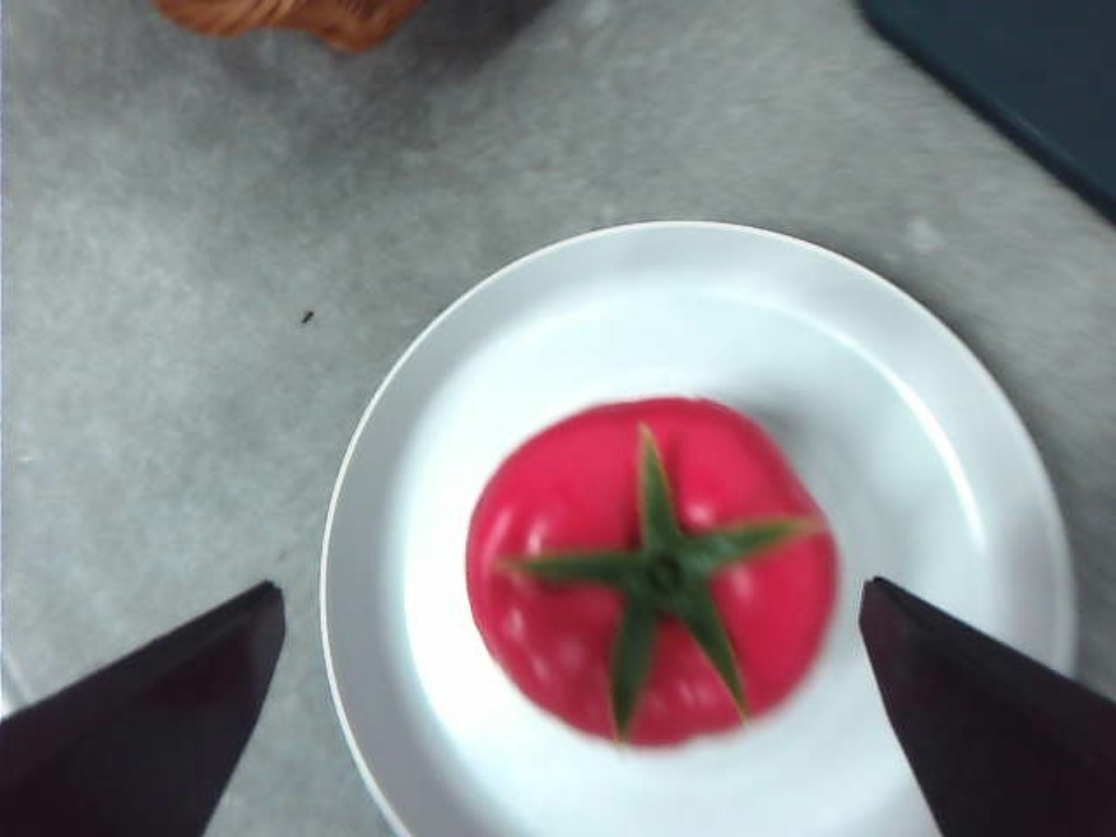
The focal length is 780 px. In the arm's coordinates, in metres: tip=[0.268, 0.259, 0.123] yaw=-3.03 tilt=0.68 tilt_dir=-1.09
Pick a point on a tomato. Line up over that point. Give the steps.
Tomato: at (653, 565)
Where the gripper would land: (616, 608)
Offset right in the image ≈ 0.007 m
Offset up in the image ≈ 0.008 m
Image right, in the arm's axes = (cos(yaw), sin(yaw)) = (cos(-3.03), sin(-3.03)) = (-0.994, -0.111)
Image up, in the arm's axes = (-sin(yaw), cos(yaw)) = (0.111, -0.994)
Move = offset right * image right + offset up * image up = 0.007 * (-0.994, -0.111) + 0.008 * (0.111, -0.994) = (-0.006, -0.009) m
Target = tip + move = (0.268, 0.259) + (-0.006, -0.009) = (0.262, 0.250) m
Length of the move = sqrt((-0.006)^2 + (-0.009)^2) = 0.011 m
Lined up before the move (within 0.02 m)? 0.011 < 0.02, so yes
